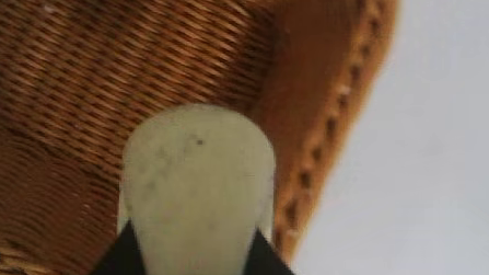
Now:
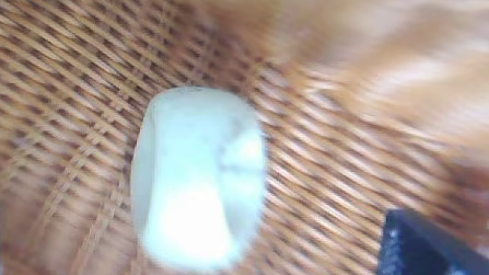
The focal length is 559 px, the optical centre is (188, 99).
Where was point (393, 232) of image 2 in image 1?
on the gripper
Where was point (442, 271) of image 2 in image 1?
on the gripper
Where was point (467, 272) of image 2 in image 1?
on the gripper
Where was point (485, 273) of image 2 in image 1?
on the gripper
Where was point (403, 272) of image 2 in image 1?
on the gripper
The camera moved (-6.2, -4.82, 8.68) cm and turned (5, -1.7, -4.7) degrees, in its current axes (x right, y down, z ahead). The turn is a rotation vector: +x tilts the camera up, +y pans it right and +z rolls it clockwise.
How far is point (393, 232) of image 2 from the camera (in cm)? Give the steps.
Match in image 1: it moves with the camera, so can't triangulate
Estimated depth ≈ 11.5 cm
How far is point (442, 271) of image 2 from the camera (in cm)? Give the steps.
Match in image 1: it moves with the camera, so can't triangulate
Estimated depth ≈ 9.7 cm
